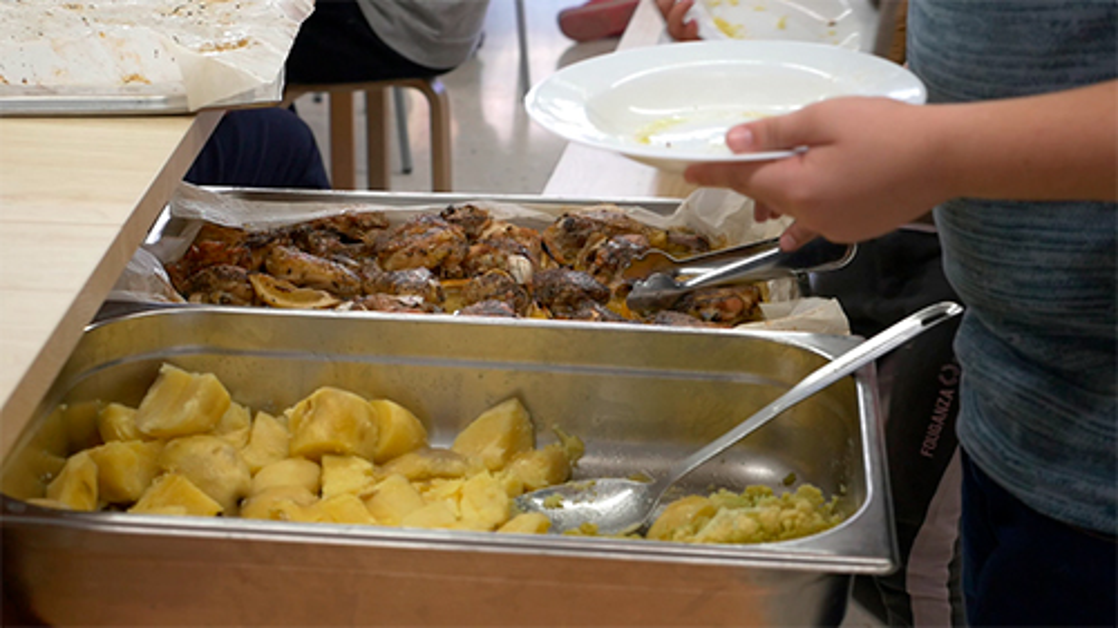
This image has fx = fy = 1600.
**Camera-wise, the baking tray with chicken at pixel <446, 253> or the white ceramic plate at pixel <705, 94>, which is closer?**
white ceramic plate

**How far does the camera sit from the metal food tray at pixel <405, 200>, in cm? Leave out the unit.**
127.8

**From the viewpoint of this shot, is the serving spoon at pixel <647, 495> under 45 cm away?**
no

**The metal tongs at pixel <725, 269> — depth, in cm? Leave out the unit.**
116.7

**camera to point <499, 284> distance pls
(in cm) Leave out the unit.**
115.8

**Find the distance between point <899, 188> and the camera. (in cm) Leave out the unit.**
80.5

